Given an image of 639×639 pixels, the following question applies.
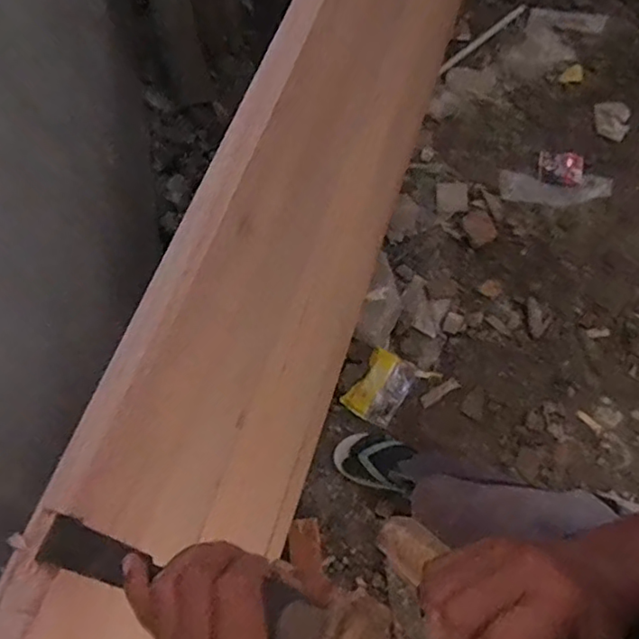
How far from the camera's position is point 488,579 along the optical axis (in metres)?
0.320

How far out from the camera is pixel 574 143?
5.785 ft

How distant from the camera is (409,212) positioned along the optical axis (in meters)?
1.654

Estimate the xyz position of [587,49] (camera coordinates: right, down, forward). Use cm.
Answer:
(96.4, -97.4, 216.0)

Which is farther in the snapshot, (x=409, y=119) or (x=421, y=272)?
(x=409, y=119)

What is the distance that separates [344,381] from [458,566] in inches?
43.28

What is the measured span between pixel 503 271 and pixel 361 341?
17.84 inches

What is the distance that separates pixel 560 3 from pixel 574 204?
2.606ft

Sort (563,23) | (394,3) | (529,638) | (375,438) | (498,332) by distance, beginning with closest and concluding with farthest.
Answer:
1. (529,638)
2. (375,438)
3. (498,332)
4. (394,3)
5. (563,23)

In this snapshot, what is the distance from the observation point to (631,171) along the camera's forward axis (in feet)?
5.726

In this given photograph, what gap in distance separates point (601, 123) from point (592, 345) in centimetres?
71.3

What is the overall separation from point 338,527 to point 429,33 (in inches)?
55.75

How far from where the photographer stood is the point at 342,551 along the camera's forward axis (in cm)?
127.3

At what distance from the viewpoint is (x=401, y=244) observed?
5.259 ft

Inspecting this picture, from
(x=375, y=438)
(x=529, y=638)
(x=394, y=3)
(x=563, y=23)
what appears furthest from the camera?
(x=563, y=23)

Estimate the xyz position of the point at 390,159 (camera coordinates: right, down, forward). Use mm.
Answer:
(194, -439, 1644)

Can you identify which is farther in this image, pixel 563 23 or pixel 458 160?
pixel 563 23

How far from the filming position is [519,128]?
69.62 inches

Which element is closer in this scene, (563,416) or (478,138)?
(563,416)

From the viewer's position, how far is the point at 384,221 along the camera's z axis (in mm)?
1619

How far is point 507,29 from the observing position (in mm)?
1871

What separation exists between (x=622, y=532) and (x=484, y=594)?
0.129 meters

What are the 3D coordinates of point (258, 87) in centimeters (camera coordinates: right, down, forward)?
(-5.7, -21.8, 56.3)
